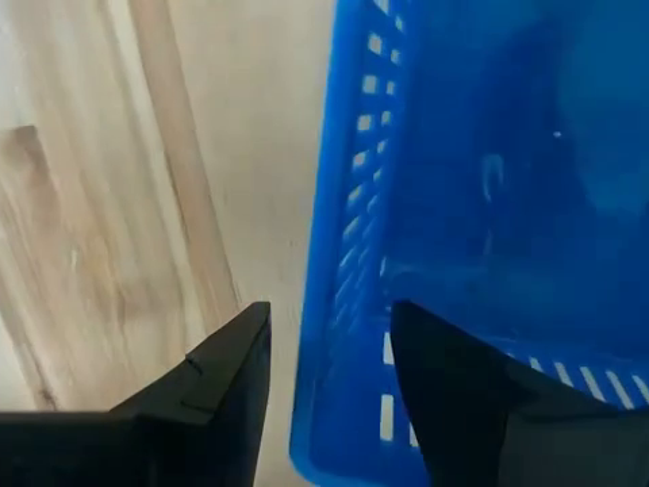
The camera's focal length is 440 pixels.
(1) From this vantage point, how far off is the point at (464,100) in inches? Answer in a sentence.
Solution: The point at (464,100) sits 4.9in from the camera.
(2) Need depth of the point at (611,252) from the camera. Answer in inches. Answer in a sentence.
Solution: Measured from the camera, the point at (611,252) is 5.2in away.
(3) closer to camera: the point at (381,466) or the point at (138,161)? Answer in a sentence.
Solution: The nearer to the camera, of the point at (381,466) and the point at (138,161), is the point at (381,466).
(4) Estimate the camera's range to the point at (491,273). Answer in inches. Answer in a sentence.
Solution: The distance between the lens and the point at (491,273) is 5.5in.
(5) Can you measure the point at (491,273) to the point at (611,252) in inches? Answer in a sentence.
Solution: Measured point to point, the point at (491,273) and the point at (611,252) are 1.3in apart.
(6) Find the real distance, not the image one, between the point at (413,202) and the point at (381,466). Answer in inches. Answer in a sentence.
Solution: From the point at (413,202) to the point at (381,466) it is 2.9in.
